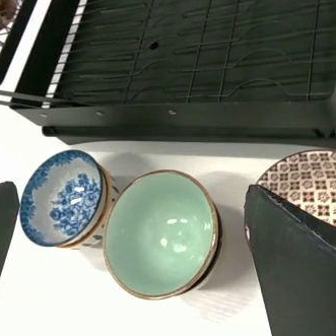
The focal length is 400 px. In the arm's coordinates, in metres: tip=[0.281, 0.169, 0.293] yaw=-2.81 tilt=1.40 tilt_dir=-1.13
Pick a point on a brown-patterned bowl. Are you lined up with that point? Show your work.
Brown-patterned bowl: pixel (330, 196)
Going straight down, the gripper lands at: (300, 290)
Offset right in the image ~ 0.044 m
Offset up in the image ~ 0.074 m
Image right, in the arm's axes = (cos(yaw), sin(yaw)) = (cos(-2.81), sin(-2.81)) = (-0.946, -0.326)
Image up, in the arm's axes = (-sin(yaw), cos(yaw)) = (0.326, -0.946)
Move = offset right * image right + offset up * image up = 0.044 * (-0.946, -0.326) + 0.074 * (0.326, -0.946) = (-0.017, -0.084) m
New position = tip + move = (0.281, 0.169) + (-0.017, -0.084) = (0.264, 0.085) m
Distance to move = sqrt((-0.017)**2 + (-0.084)**2) = 0.086 m
Lined up (within 0.02 m)? 0.086 >= 0.02, so no
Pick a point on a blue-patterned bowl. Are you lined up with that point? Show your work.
Blue-patterned bowl: pixel (62, 198)
Going straight down, the gripper lands at: (300, 290)
Offset right in the image ~ -0.268 m
Offset up in the image ~ 0.128 m
Image right, in the arm's axes = (cos(yaw), sin(yaw)) = (cos(-2.81), sin(-2.81)) = (-0.946, -0.326)
Image up, in the arm's axes = (-sin(yaw), cos(yaw)) = (0.326, -0.946)
Move = offset right * image right + offset up * image up = -0.268 * (-0.946, -0.326) + 0.128 * (0.326, -0.946) = (0.295, -0.034) m
New position = tip + move = (0.281, 0.169) + (0.295, -0.034) = (0.576, 0.135) m
Distance to move = sqrt(0.295**2 + (-0.034)**2) = 0.297 m
Lined up (within 0.02 m)? 0.297 >= 0.02, so no
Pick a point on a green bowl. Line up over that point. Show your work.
Green bowl: pixel (162, 233)
Going straight down, the gripper lands at: (300, 290)
Offset right in the image ~ -0.121 m
Offset up in the image ~ 0.062 m
Image right, in the arm's axes = (cos(yaw), sin(yaw)) = (cos(-2.81), sin(-2.81)) = (-0.946, -0.326)
Image up, in the arm's axes = (-sin(yaw), cos(yaw)) = (0.326, -0.946)
Move = offset right * image right + offset up * image up = -0.121 * (-0.946, -0.326) + 0.062 * (0.326, -0.946) = (0.135, -0.019) m
New position = tip + move = (0.281, 0.169) + (0.135, -0.019) = (0.416, 0.150) m
Distance to move = sqrt(0.135**2 + (-0.019)**2) = 0.136 m
Already lined up (within 0.02 m)? 0.136 >= 0.02, so no
